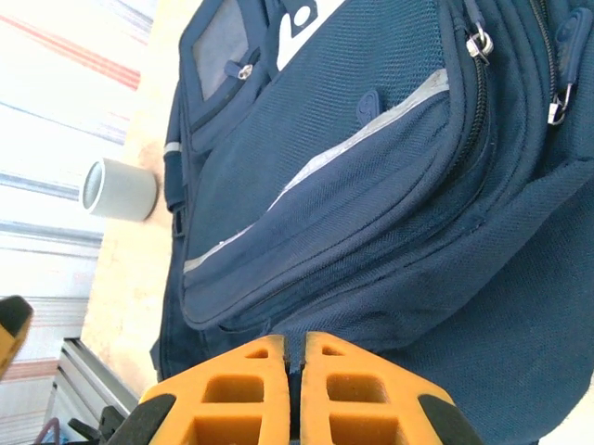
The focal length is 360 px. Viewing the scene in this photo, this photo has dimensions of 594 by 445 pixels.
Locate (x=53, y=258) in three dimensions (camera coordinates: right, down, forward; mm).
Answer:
(-410, 61, 600)

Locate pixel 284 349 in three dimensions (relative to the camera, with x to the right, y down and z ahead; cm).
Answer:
(-0.3, 2.9, 8.2)

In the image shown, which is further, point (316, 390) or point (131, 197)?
point (131, 197)

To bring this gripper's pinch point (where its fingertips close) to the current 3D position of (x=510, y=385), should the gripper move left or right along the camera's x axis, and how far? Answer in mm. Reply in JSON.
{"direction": "right", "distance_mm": 86}

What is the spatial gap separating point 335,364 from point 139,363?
1.468 ft

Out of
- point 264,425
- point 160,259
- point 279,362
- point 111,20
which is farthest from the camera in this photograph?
point 111,20

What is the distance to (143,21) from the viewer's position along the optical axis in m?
0.660

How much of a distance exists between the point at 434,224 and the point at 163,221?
401mm

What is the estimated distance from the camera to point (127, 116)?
660mm

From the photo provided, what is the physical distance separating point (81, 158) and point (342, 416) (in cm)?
68.5

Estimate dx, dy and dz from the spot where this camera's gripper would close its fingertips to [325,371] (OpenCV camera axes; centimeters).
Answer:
(0.4, -0.6, -2.2)

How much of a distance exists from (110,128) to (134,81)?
9.9 cm

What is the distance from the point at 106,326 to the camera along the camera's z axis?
0.523 metres

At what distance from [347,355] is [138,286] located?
461mm

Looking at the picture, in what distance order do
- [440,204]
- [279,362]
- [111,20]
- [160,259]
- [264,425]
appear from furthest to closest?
[111,20] → [160,259] → [440,204] → [279,362] → [264,425]

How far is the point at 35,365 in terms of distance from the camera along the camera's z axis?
601mm

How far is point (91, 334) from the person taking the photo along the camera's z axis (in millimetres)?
553

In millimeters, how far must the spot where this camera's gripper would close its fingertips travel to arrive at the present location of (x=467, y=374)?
91

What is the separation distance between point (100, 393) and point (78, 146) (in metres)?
0.394

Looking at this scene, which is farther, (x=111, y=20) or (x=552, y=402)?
(x=111, y=20)

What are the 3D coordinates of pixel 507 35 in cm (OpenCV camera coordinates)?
(8.0, -7.2, 13.8)

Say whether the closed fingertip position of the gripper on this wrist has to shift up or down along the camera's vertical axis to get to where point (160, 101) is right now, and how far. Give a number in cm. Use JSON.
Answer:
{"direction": "up", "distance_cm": 21.6}

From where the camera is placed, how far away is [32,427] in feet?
1.996

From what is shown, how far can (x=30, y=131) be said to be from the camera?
1.832ft

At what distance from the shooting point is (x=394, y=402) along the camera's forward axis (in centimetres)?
6.1

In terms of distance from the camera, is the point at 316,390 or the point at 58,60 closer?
the point at 316,390

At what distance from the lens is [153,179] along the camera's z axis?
0.494m
